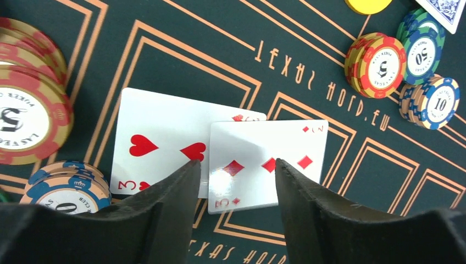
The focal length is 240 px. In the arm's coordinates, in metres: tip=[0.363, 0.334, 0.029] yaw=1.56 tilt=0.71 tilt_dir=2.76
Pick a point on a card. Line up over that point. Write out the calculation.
Card: at (248, 143)
Where the gripper would land: (229, 171)
Error right in the image ~ 0.012 m
Error up in the image ~ 0.019 m
Image right, in the arm's axes = (cos(yaw), sin(yaw)) = (cos(1.56), sin(1.56)) = (0.011, 1.000)
Image up, in the arm's axes = (-sin(yaw), cos(yaw)) = (-1.000, 0.011)
Move = error right * image right + error up * image up = 0.012 * (0.011, 1.000) + 0.019 * (-1.000, 0.011) = (-0.019, 0.012) m
New position = tip + move = (0.363, 0.334) + (-0.019, 0.012) = (0.344, 0.346) m
Length of the move = sqrt((-0.019)**2 + 0.012**2) = 0.022 m
Lined up before the move (within 0.02 m)? 0.022 >= 0.02, so no
